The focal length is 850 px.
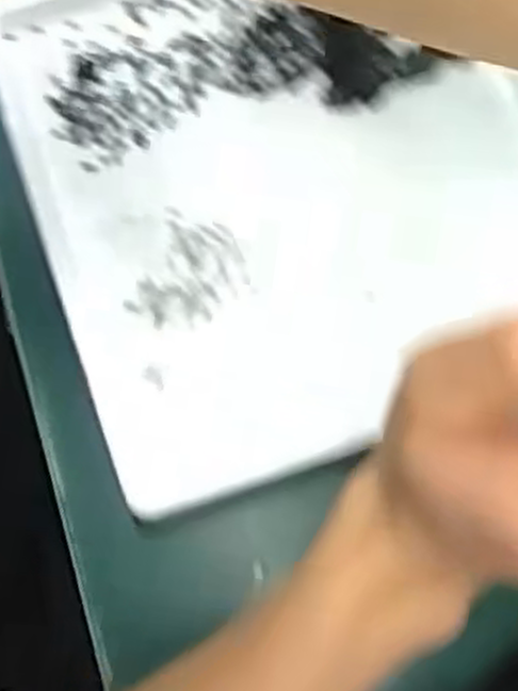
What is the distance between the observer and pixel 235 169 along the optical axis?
16.22 inches

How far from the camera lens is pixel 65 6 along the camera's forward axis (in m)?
0.44

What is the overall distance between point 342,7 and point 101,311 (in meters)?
0.17

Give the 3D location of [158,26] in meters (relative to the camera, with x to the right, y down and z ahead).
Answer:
(-0.051, -0.161, 0.439)

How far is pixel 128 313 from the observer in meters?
0.39

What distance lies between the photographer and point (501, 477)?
0.19 m

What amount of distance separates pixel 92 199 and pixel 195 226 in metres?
0.05

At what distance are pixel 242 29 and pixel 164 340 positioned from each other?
16.8cm

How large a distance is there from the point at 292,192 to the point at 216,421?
120mm

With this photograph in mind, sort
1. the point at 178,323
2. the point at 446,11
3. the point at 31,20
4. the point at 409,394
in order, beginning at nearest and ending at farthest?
the point at 409,394 → the point at 446,11 → the point at 178,323 → the point at 31,20

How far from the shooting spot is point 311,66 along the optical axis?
1.409ft

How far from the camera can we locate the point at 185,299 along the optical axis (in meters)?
0.39

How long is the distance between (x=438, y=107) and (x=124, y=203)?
0.530ft

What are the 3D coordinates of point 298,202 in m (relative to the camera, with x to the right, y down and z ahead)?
(0.019, -0.068, 0.408)

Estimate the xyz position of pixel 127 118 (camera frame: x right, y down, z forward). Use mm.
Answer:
(-64, -110, 423)

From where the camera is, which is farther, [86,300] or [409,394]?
[86,300]

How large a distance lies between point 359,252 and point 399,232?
0.02 metres

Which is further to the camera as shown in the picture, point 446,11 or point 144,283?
point 144,283

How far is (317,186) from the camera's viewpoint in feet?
1.35

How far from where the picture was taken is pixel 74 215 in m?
0.41

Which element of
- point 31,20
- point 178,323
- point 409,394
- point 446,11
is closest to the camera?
point 409,394

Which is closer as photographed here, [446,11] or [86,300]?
[446,11]

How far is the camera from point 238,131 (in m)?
0.42
